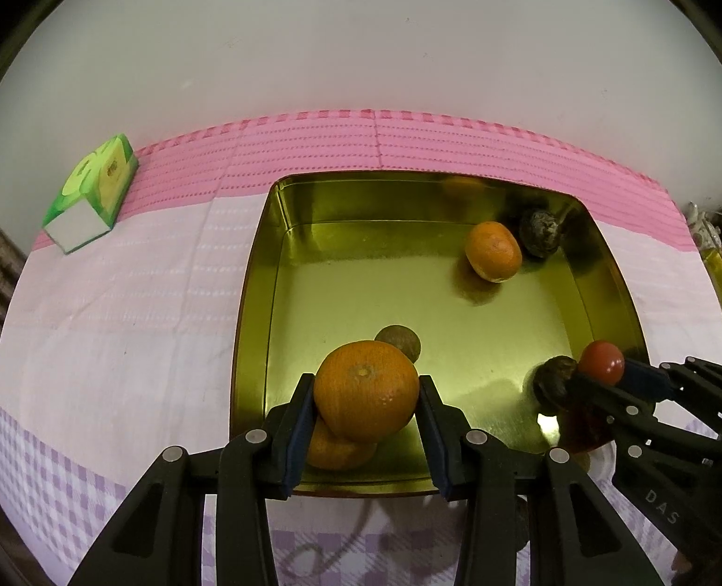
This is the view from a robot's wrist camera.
Estimate the camera's range to the surface at (447,480).
[a] 2.4 inches
[b] 3.9 inches
Answer:
a
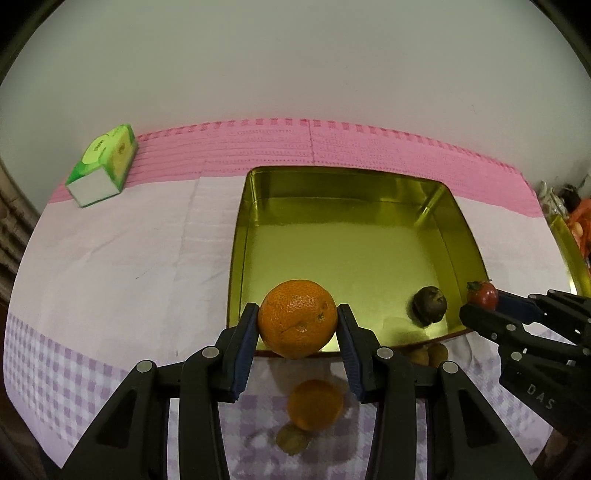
Estimate the camera's range to the surface at (386,272).
[a] 2.9 inches
[b] 5.0 inches
[c] 1.7 inches
[d] 8.6 inches
Answer:
d
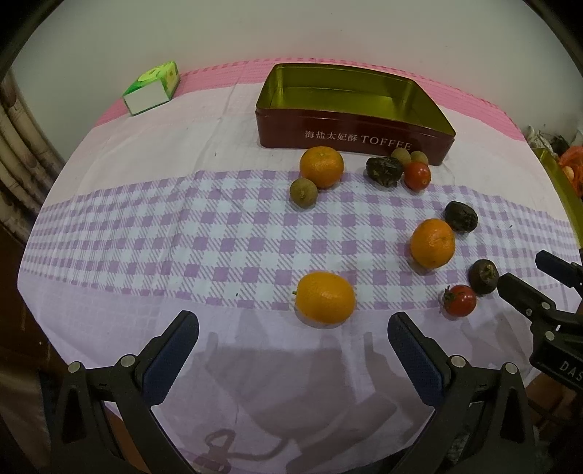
Estimate the camera's range to the surface at (186,169).
[a] 2.1 inches
[b] 1.0 inches
[c] 9.0 inches
[d] 4.4 inches
Answer:
c
